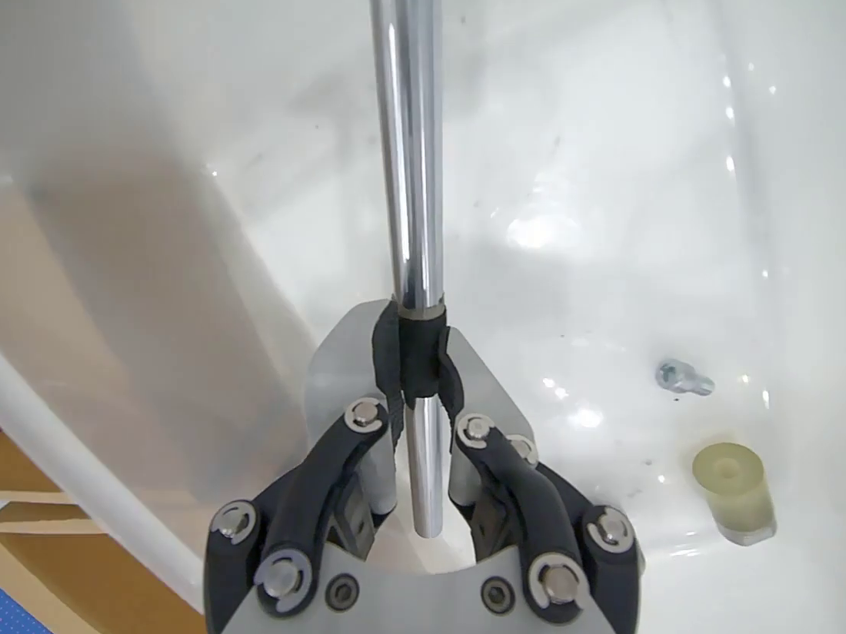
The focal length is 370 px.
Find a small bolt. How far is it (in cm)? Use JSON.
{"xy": [685, 376], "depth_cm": 14.4}
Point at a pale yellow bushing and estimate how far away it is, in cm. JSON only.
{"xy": [733, 492], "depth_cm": 15.1}
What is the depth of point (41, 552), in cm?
21.4
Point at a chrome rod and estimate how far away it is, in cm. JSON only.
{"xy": [408, 154], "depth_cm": 8.9}
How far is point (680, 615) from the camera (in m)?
0.20
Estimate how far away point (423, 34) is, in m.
0.08
